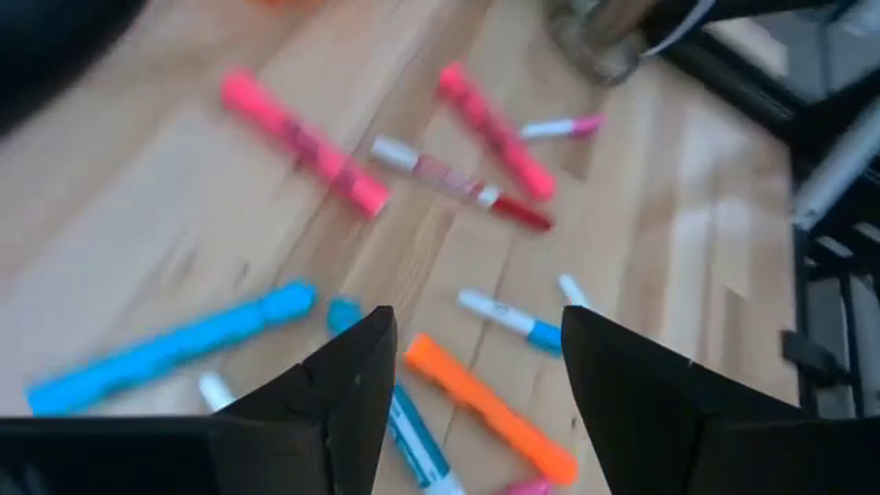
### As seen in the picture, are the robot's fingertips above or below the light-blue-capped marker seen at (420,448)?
In the picture, the robot's fingertips are above the light-blue-capped marker seen at (420,448).

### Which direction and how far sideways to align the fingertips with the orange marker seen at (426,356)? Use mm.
It's 19 mm to the left.

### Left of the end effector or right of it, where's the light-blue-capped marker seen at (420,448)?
For the light-blue-capped marker seen at (420,448), it's left.

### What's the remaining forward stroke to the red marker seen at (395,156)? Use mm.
Approx. 199 mm.

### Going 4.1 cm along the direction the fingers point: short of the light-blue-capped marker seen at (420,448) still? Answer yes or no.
yes

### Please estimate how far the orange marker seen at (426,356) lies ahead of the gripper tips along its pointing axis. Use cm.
Around 11.3 cm forward.

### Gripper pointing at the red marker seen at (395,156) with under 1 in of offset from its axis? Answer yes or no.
no

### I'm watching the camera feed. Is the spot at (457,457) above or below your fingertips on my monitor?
The spot at (457,457) appears below the fingertips in the picture.

